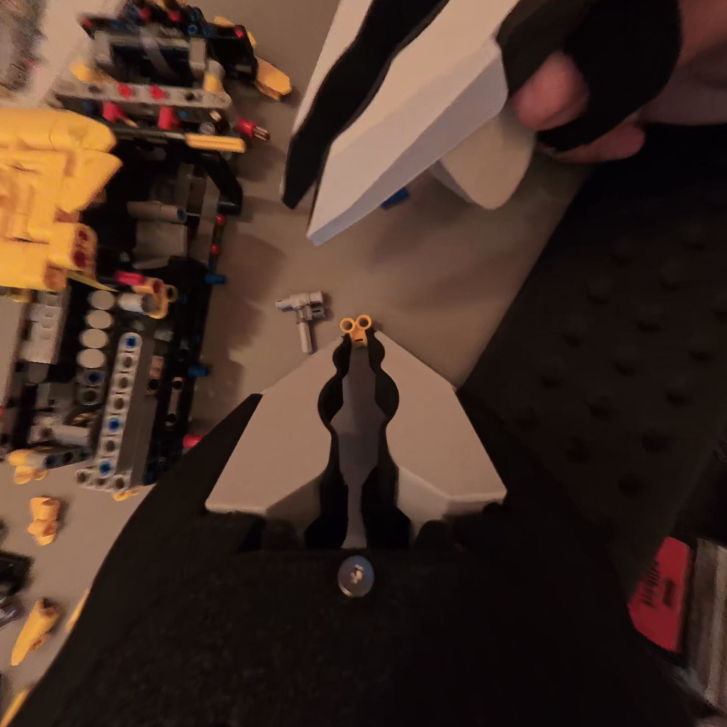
Depth reading at the surface at (66, 230)?
=> About 0.098 m.
Camera-to-surface at (393, 630) range?
=> About 0.044 m.
Could you estimate how far the surface at (244, 130) is from the camera?
=> About 0.154 m.
From this vantage point, how far off is the surface at (11, 693)?
=> About 0.148 m.
So how far away from us is the surface at (72, 362) in this picture?
=> About 0.126 m.
The surface at (56, 135) and the surface at (39, 443): which of them is farther from the lens?
=> The surface at (39, 443).
